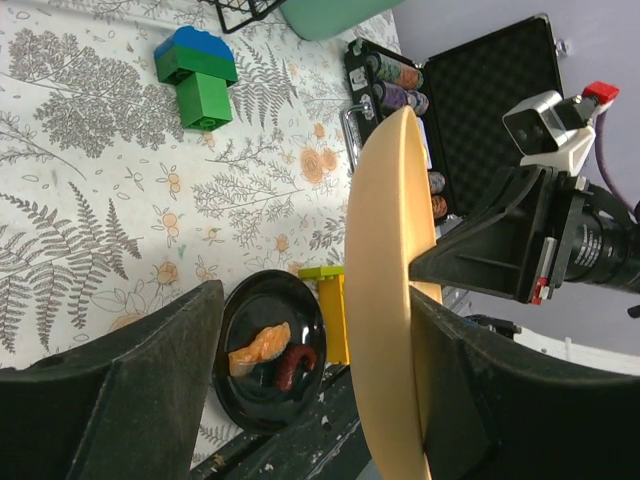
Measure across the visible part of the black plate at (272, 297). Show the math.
Physical size ≈ 14.7 cm
Edges: (256, 432), (286, 272)
Size in pixels = √((286 − 256)² + (432 − 272)²) = 163 px
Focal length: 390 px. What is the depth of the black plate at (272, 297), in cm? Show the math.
Depth = focal length × physical size ÷ size in pixels = 390 × 14.7 ÷ 163 = 35.2 cm
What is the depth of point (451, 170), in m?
0.726
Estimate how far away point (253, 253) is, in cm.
38.8
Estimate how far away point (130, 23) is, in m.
0.319
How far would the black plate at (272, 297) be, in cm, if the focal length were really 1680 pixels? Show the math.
Depth = focal length × physical size ÷ size in pixels = 1680 × 14.7 ÷ 163 = 151.5 cm
